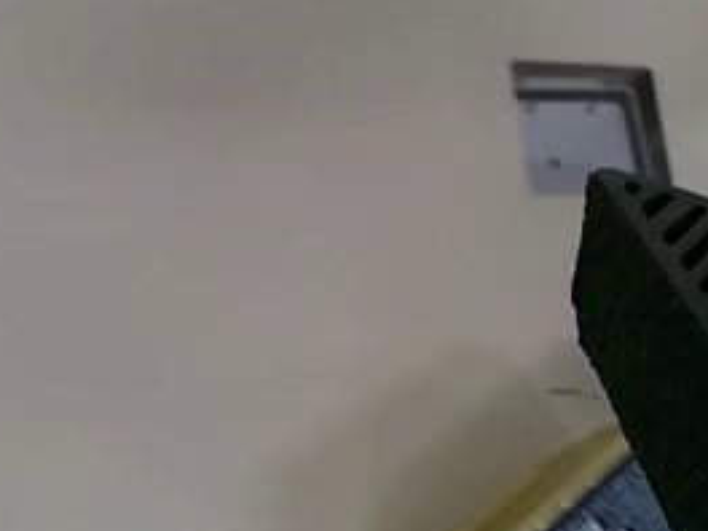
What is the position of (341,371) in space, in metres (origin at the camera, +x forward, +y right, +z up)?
(0.333, -0.004, -0.033)

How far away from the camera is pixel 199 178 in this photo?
0.330 metres

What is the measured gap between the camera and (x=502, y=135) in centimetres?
37.4

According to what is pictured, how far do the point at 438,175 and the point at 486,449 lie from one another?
92mm

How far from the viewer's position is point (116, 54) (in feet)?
1.077

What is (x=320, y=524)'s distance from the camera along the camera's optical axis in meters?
0.320

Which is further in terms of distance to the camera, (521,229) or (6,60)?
(521,229)

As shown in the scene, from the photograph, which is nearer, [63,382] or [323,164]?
[63,382]

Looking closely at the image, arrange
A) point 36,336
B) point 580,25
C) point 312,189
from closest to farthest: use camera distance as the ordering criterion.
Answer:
point 36,336
point 312,189
point 580,25

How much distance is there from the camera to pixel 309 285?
1.100 ft

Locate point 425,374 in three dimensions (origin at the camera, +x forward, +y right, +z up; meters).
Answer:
(0.343, 0.023, -0.034)

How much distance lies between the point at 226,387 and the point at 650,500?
12.5 cm

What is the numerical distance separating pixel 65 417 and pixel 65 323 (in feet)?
0.089

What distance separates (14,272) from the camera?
30.3 cm

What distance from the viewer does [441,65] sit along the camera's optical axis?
37.1cm

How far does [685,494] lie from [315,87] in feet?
0.867

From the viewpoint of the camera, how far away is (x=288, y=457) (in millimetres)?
321

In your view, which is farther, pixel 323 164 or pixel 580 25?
pixel 580 25

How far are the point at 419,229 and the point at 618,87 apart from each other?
0.346 ft

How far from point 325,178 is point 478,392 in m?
0.086

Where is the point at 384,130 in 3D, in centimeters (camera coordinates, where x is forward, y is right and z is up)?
(35.7, 1.0, 4.7)

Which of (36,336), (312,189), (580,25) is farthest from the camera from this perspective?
(580,25)

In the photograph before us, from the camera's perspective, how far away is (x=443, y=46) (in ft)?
1.226
